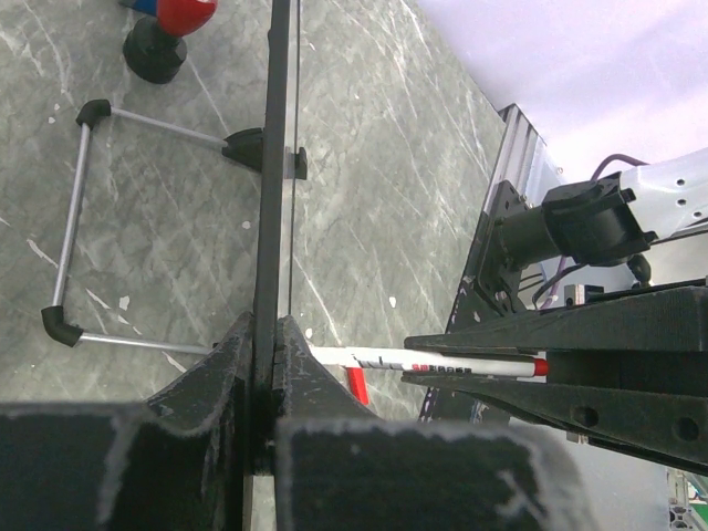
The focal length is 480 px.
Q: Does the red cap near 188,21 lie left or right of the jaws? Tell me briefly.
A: Left.
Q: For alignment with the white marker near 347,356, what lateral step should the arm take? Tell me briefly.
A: 34 millimeters right.
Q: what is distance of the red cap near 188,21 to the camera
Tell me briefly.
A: Around 298 millimeters.
